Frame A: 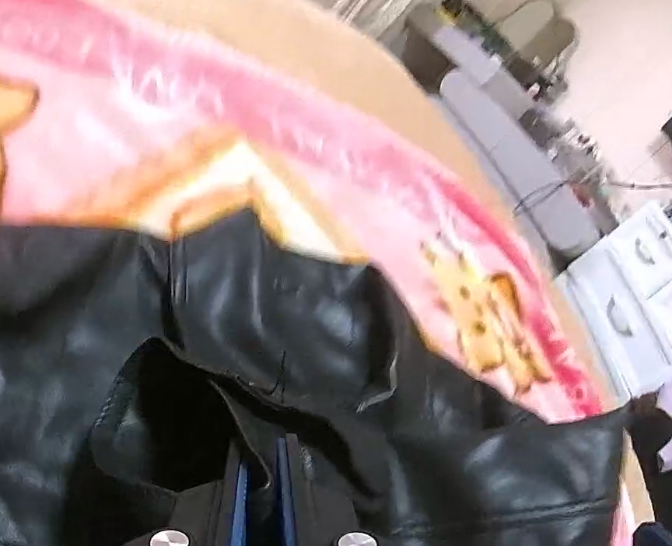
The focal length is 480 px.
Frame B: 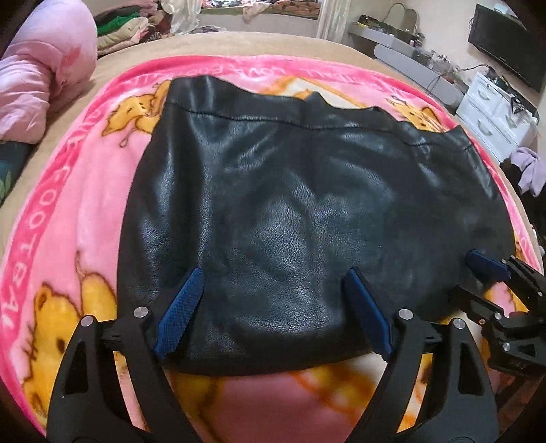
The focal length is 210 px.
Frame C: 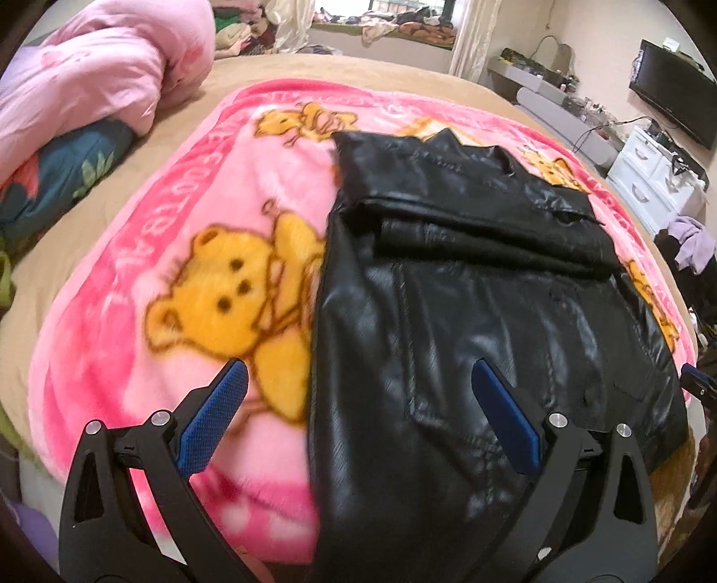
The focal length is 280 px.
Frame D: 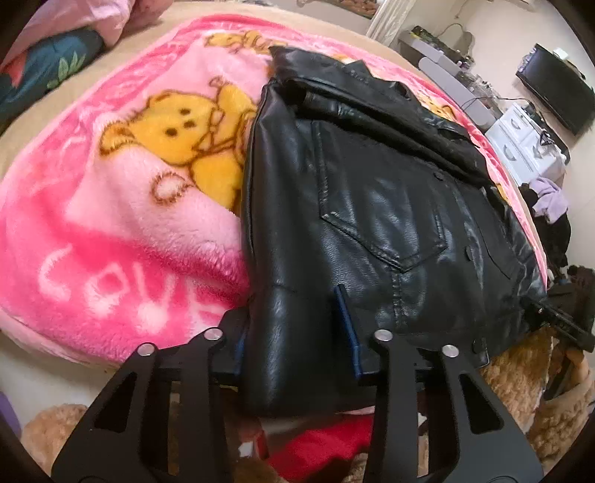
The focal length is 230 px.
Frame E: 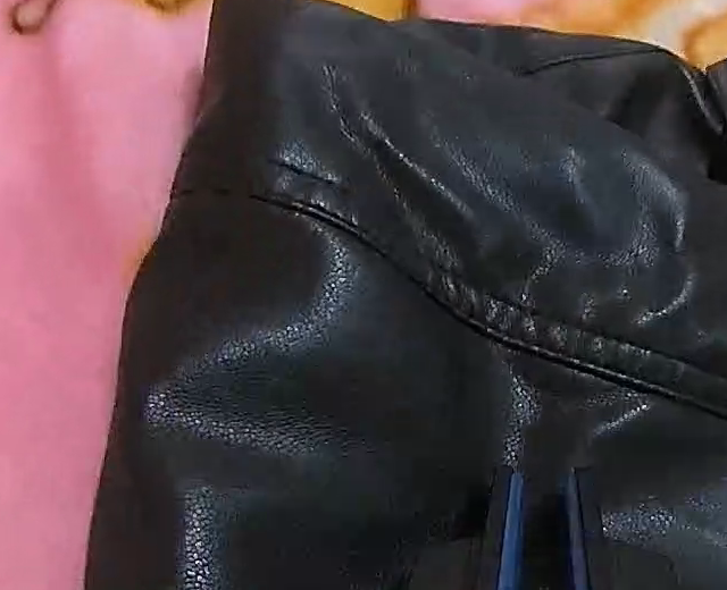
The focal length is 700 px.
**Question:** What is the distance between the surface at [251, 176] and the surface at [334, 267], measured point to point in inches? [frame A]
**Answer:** 4.3 in

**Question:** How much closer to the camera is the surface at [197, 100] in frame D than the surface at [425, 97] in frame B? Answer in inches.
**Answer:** 10.3 in

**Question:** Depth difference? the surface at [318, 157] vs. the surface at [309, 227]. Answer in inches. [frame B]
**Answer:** 1.3 in

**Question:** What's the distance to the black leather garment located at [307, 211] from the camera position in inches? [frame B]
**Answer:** 5.2 in

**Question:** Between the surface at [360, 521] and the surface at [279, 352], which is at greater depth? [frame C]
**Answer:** the surface at [279, 352]

